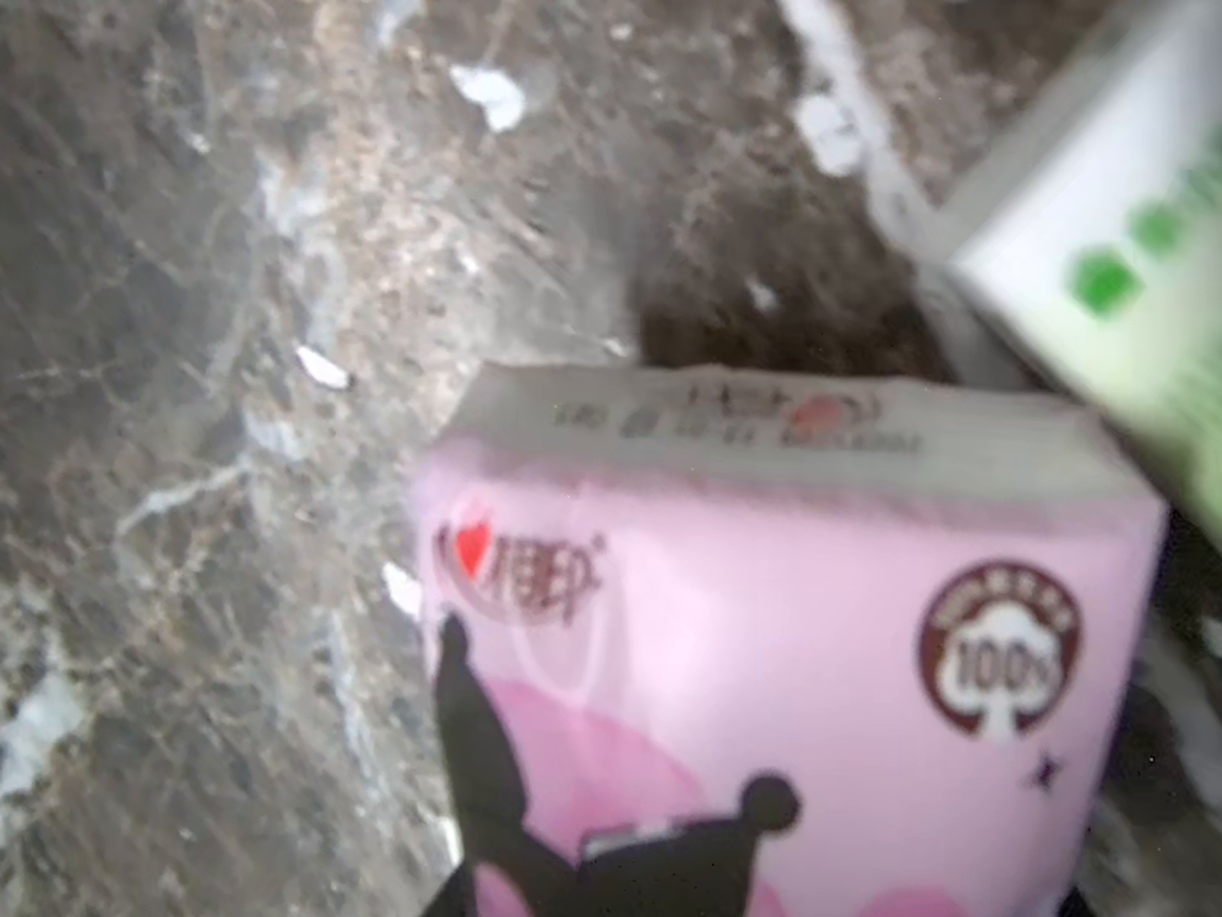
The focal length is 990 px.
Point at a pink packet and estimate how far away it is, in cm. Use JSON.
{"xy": [791, 600], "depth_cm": 6.3}
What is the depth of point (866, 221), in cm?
10.3
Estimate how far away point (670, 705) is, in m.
0.07
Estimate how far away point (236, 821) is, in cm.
12.5
